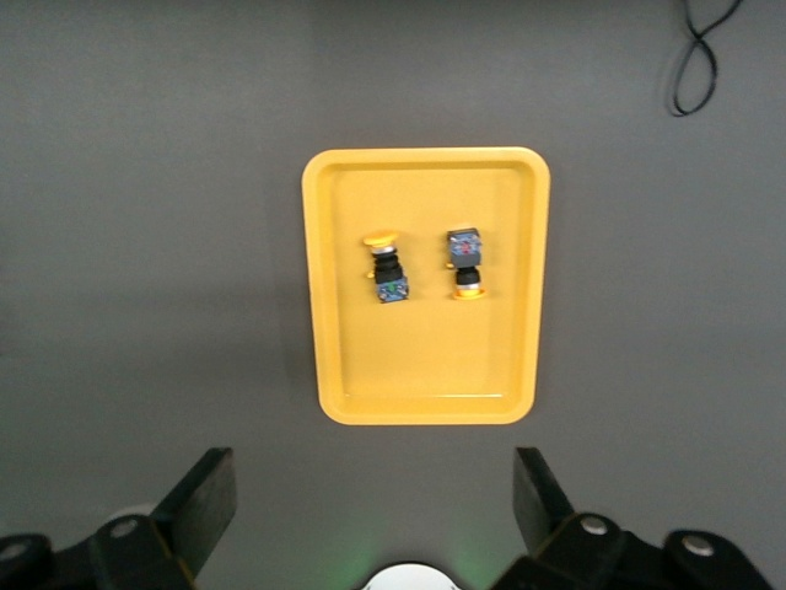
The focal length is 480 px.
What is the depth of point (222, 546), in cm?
70.5
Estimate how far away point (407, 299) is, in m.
0.548
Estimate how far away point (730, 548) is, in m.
0.093
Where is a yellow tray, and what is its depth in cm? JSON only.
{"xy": [424, 359], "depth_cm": 60.0}
